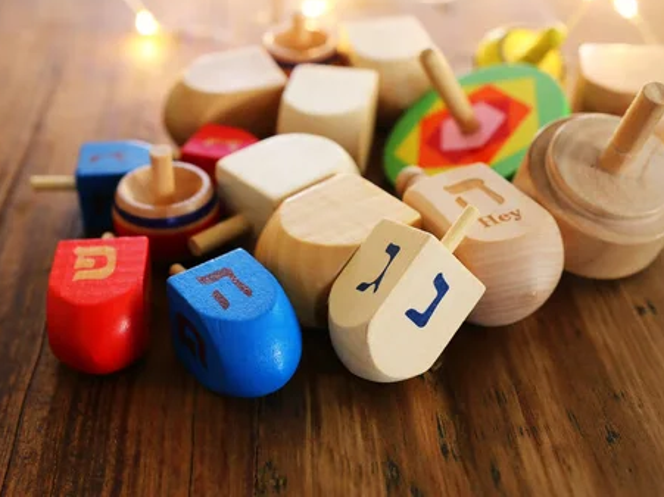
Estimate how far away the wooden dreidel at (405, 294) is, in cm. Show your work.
Edges: (470, 205), (351, 373)
True size ≈ 4.2 cm
Size in pixels = √((470 - 351)² + (373 - 205)²) = 206 px
Focal length ≈ 890 px
Depth = focal length · true size / size in pixels = 890 · 4.2 / 206 = 18.1 cm
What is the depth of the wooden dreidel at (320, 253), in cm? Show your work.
Edges: (410, 206), (300, 322)
True size ≈ 3.6 cm
Size in pixels = √((410 - 300)² + (322 - 206)²) = 160 px
Depth = focal length · true size / size in pixels = 890 · 3.6 / 160 = 20.0 cm
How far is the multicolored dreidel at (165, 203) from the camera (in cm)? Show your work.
Edges: (123, 175), (204, 229)
True size ≈ 2.3 cm
Size in pixels = √((204 - 123)² + (229 - 175)²) = 97 px
Depth = focal length · true size / size in pixels = 890 · 2.3 / 97 = 21.1 cm
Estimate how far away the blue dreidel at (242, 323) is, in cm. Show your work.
Edges: (236, 248), (236, 396)
True size ≈ 3.1 cm
Size in pixels = 396 - 248 = 148 px
Depth = focal length · true size / size in pixels = 890 · 3.1 / 148 = 18.6 cm
